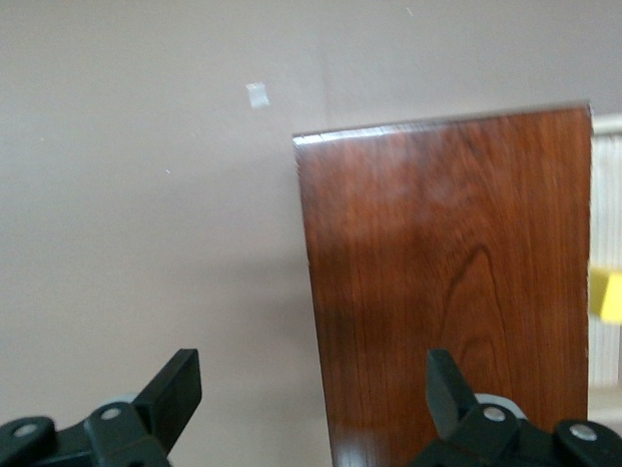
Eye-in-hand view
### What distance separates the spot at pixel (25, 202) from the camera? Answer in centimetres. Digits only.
57

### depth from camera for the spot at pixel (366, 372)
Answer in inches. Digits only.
15

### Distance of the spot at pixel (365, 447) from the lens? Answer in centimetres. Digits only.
38

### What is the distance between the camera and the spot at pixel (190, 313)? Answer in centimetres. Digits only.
59

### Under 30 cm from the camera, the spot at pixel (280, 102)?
no

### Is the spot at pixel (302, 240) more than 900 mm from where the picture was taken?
no

